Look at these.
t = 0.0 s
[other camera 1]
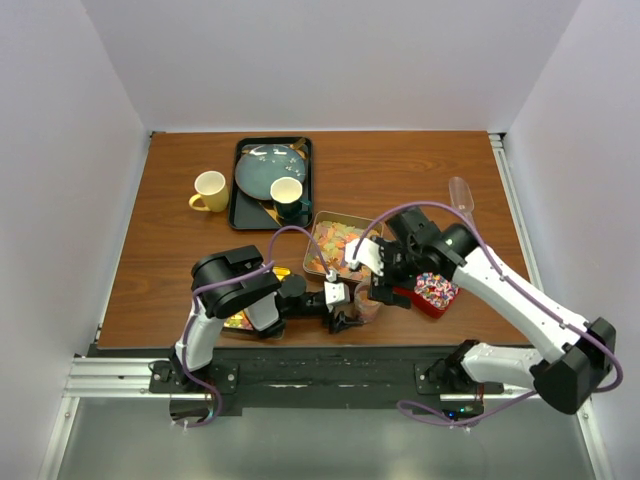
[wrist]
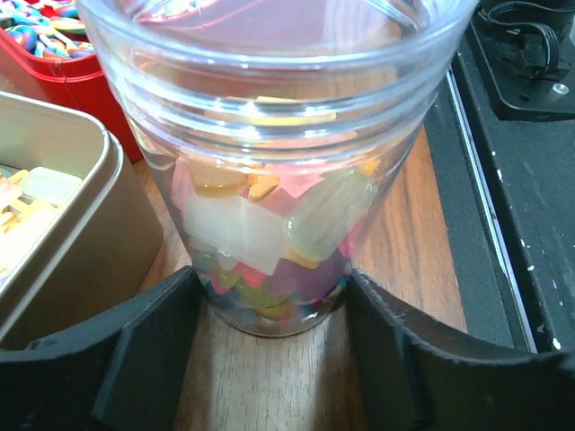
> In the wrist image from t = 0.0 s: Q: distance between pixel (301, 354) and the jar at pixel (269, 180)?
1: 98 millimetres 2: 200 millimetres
1
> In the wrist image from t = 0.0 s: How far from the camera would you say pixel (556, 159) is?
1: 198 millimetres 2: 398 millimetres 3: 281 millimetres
1
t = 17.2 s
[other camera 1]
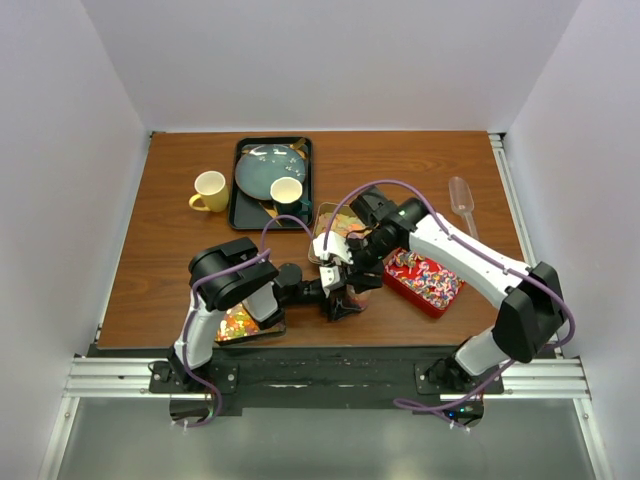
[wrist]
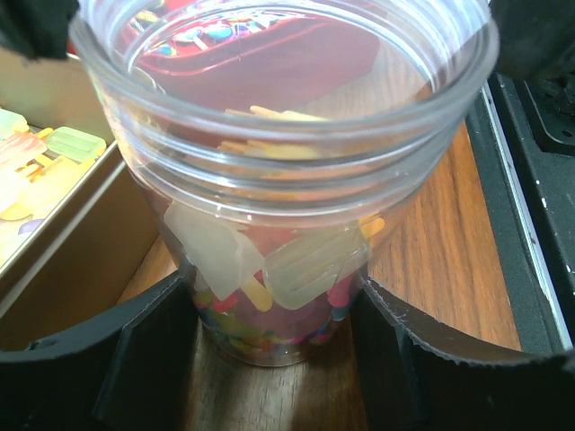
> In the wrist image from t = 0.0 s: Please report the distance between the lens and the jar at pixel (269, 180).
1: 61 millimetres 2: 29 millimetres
1
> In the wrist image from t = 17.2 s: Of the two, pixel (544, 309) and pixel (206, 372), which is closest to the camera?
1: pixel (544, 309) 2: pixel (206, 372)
2
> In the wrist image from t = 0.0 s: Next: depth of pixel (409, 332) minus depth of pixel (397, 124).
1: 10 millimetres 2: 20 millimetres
2
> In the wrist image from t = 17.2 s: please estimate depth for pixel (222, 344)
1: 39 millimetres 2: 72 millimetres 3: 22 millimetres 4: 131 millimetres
4
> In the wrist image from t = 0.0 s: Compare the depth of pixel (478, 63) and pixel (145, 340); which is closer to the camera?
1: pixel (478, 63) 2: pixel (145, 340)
2
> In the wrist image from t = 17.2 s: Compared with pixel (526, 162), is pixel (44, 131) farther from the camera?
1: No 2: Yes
1
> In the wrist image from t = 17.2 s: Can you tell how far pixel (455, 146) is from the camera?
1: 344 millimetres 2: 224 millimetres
2
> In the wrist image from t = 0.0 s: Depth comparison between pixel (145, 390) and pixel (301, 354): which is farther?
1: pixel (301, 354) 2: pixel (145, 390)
1
